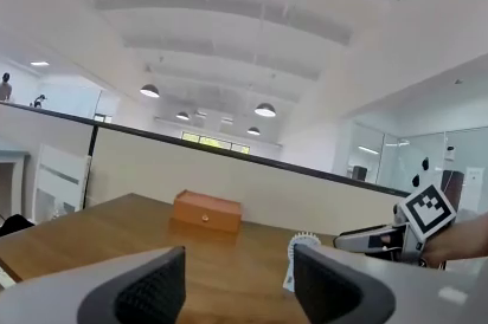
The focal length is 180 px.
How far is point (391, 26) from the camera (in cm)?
168.9
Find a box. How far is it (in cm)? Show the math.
Pixel: (206, 212)
Endpoints: (175, 204), (240, 219)
Span in the image = √((240 - 175)² + (219 - 204)²) = 67 px
Real span ≈ 23.5 cm
Depth = focal length · real span / span in the image = 180 · 23.5 / 67 = 63.1 cm
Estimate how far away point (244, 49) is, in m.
3.812
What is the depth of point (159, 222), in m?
0.523
